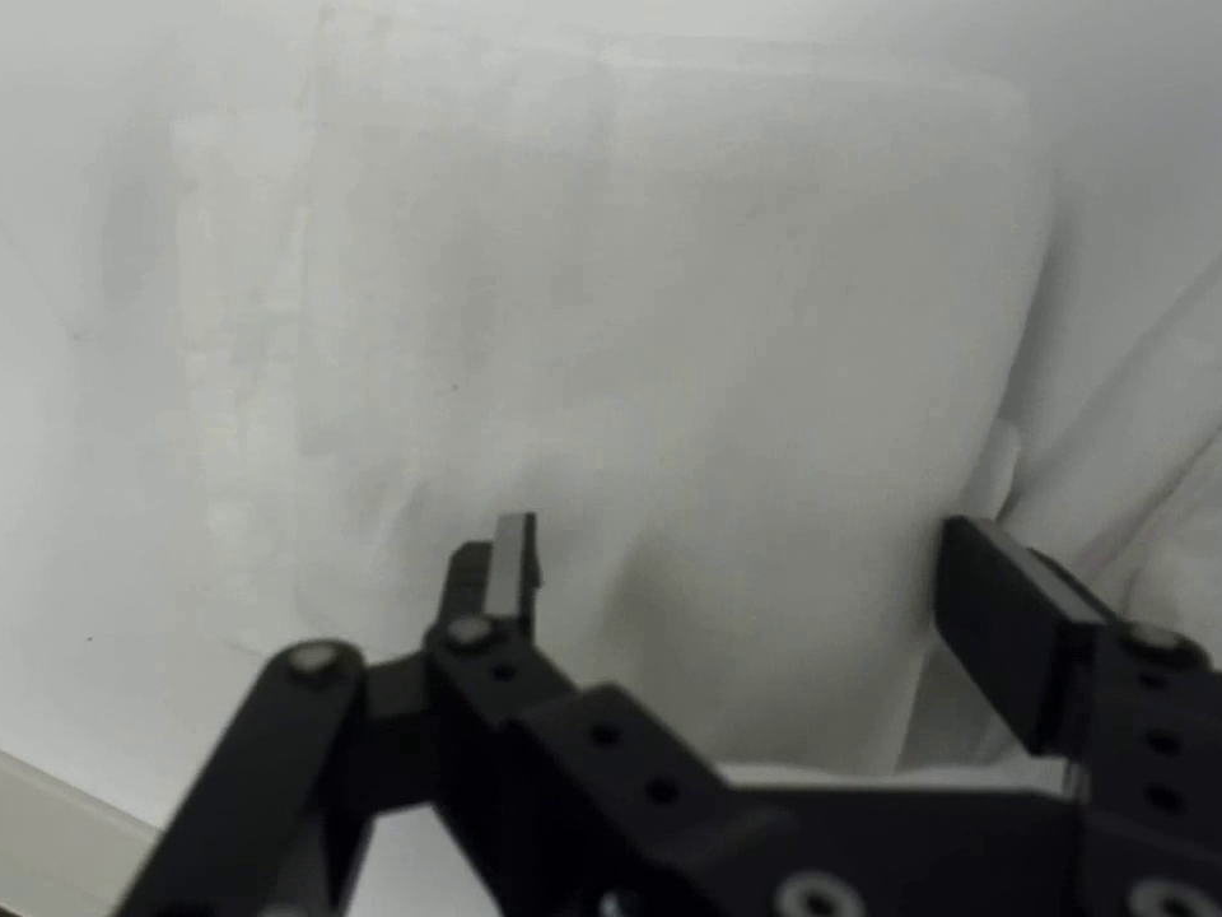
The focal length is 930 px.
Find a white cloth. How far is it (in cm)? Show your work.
Pixel: (672, 250)
Edges: (307, 293), (981, 447)
Size in the image = √((981 - 307)² + (447 - 293)²) = 691 px
True size ≈ 14.0 cm
Distance from the camera = focal length × true size / size in the image = 930 × 14.0 / 691 = 18.8 cm
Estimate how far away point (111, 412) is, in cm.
26.6
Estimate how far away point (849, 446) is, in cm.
17.4
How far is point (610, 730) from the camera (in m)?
0.096
